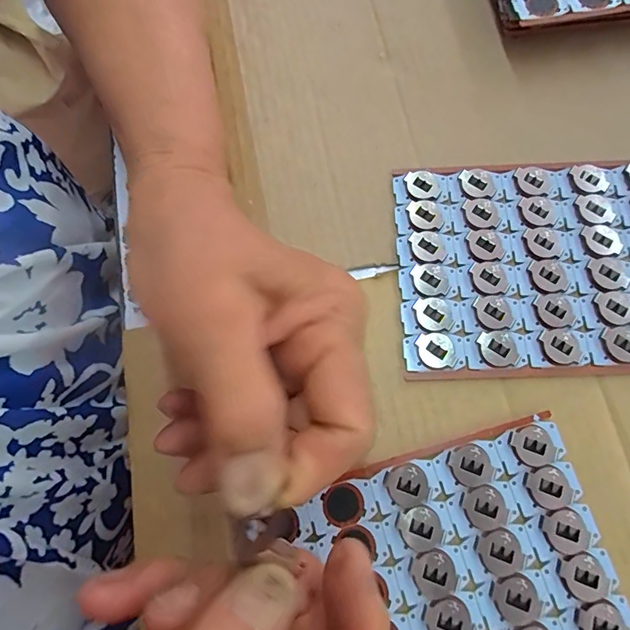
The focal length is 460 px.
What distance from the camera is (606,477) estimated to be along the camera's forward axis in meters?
0.212

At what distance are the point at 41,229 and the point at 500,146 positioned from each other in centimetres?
24.3

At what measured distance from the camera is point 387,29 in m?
0.277

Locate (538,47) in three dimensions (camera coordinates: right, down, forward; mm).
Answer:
(133, -159, 252)

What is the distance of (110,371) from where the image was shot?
0.260 metres

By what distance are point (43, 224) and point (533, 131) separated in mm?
266

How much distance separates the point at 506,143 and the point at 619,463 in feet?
0.571

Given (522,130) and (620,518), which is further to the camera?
(522,130)

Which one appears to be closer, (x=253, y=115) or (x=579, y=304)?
(x=579, y=304)

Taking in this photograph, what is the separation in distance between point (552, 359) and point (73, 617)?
0.843ft

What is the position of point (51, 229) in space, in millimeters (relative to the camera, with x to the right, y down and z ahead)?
(-129, -44, 236)

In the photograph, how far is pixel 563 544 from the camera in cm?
20.1

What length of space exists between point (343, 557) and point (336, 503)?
6.8 cm

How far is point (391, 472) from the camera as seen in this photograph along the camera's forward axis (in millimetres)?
214

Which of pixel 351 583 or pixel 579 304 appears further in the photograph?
pixel 579 304

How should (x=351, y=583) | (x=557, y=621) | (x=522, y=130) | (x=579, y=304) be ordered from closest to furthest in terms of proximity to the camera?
(x=351, y=583) < (x=557, y=621) < (x=579, y=304) < (x=522, y=130)

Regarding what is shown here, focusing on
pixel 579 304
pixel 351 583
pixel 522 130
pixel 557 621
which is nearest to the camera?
pixel 351 583

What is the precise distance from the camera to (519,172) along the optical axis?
0.241 m

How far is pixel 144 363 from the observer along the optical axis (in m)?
0.244

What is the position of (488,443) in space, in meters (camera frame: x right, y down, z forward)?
(0.081, 0.058, 0.214)

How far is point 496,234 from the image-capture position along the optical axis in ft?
0.773

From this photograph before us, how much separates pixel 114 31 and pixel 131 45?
1.2 cm

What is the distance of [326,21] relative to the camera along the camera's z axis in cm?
27.9
